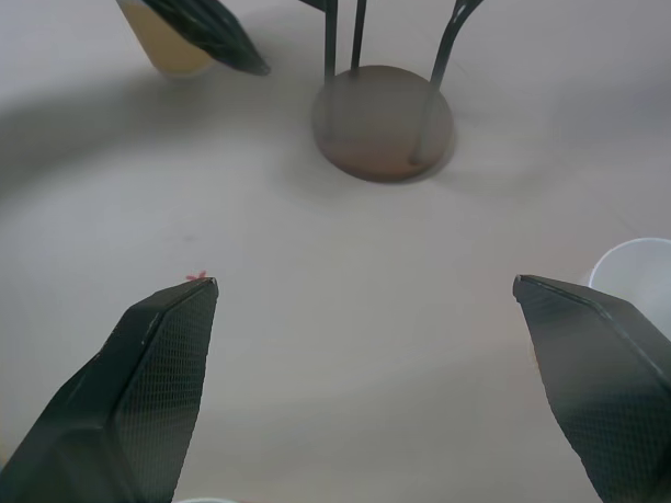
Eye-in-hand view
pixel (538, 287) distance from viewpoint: 9.2 centimeters
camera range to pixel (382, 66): 34.9 centimeters
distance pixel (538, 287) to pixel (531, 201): 24.6 centimeters
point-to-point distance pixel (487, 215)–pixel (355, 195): 9.4 centimeters
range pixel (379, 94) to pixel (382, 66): 2.9 centimeters
